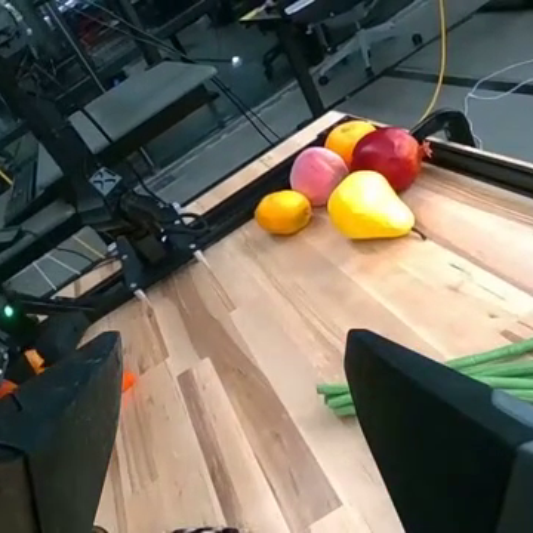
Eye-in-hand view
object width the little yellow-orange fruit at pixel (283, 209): 3 in.
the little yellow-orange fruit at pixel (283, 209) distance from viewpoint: 25 in.
